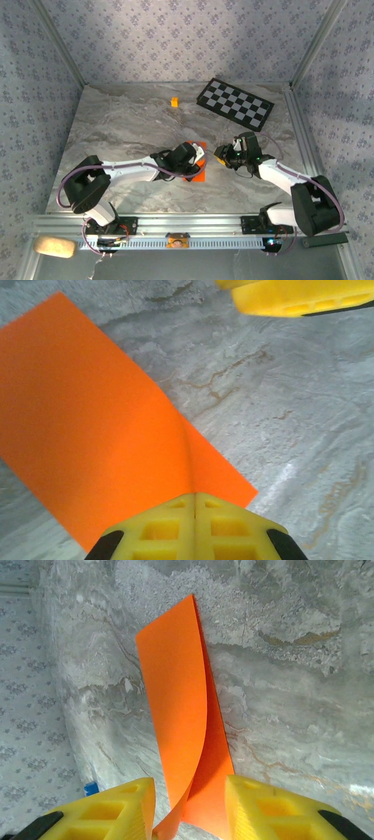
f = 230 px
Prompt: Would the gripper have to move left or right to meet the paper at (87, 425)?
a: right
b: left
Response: b

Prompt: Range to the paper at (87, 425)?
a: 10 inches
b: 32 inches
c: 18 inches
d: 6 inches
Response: d

